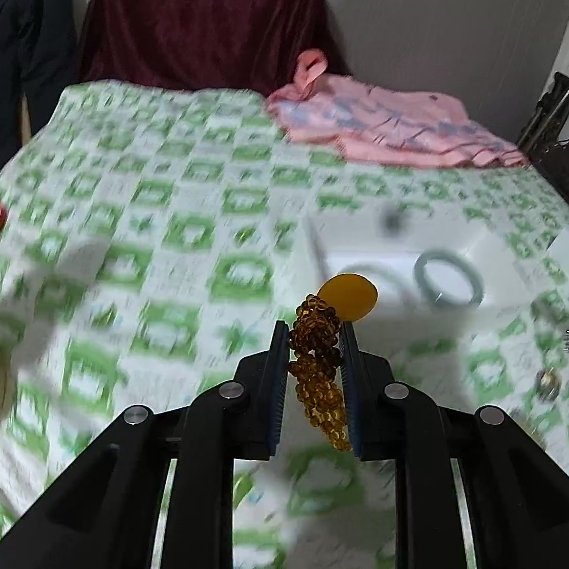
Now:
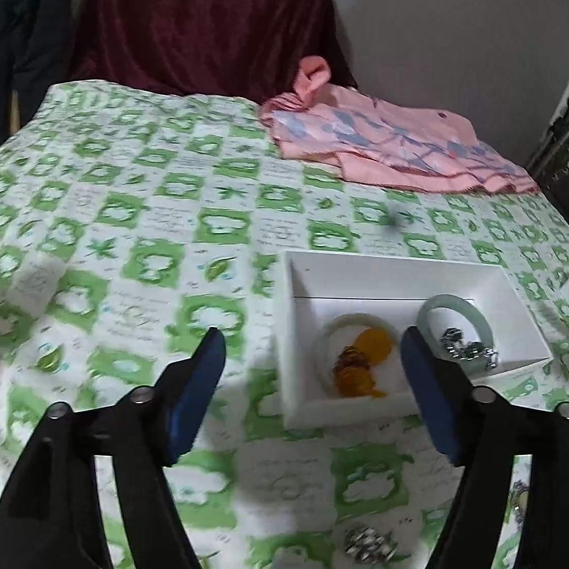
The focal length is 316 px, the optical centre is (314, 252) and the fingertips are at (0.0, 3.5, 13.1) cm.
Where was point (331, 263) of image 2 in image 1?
[342, 226]
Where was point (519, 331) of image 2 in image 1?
[506, 281]
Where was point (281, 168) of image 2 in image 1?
[290, 151]
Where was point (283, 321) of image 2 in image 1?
[305, 270]
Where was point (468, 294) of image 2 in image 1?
[460, 250]
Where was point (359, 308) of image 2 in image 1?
[367, 260]
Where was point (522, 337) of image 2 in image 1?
[509, 286]
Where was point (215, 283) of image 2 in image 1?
[244, 245]
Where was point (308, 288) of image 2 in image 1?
[325, 244]
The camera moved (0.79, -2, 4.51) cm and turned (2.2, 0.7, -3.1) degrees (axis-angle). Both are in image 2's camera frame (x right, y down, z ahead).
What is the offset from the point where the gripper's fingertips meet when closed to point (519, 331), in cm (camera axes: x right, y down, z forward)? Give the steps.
Same point in image 1: (506, 281)
Lens distortion: too large to triangulate
Depth by eye ≈ 20.2 cm
Right of the camera ≈ 15.9 cm
Down from the camera ≈ 6.2 cm
From the fingertips = (right, down, depth) − fingertips = (15.9, 6.2, 20.2) − (0.0, 3.5, 13.1) = (15.9, 2.7, 7.1) cm
Between the fingers? no
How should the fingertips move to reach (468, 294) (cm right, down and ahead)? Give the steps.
Same point in image 1: (460, 250)
Lens distortion: too large to triangulate
Depth by eye ≈ 24.7 cm
Right of the camera ≈ 13.2 cm
Down from the camera ≈ 3.7 cm
From the fingertips = (right, down, depth) − fingertips = (13.2, 3.7, 24.7) − (0.0, 3.5, 13.1) = (13.2, 0.2, 11.6) cm
Between the fingers? no
